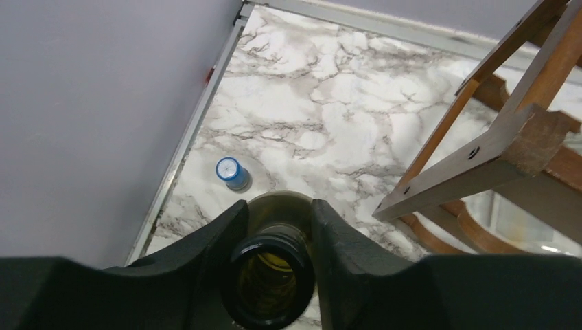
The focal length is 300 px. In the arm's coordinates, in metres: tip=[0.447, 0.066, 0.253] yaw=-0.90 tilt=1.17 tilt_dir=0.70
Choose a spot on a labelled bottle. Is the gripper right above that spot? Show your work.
Labelled bottle: at (268, 288)
Going straight down, the gripper lands at: (280, 208)
Gap right in the image ≈ -0.002 m
Gap up in the image ≈ -0.036 m
Image right, in the arm's axes = (cos(yaw), sin(yaw)) = (cos(-0.90), sin(-0.90)) = (0.622, -0.783)
Image up, in the arm's axes = (-sin(yaw), cos(yaw)) = (0.783, 0.622)
Move = gap right × image right + gap up × image up = -0.002 × (0.622, -0.783) + (-0.036) × (0.783, 0.622) = (-0.029, -0.021) m
Goal = tip + move = (0.447, 0.066) + (-0.029, -0.021) = (0.418, 0.045) m
Distance to move = √((-0.029)² + (-0.021)²) = 0.036 m
Lined up (within 0.02 m)? 0.036 ≥ 0.02, so no
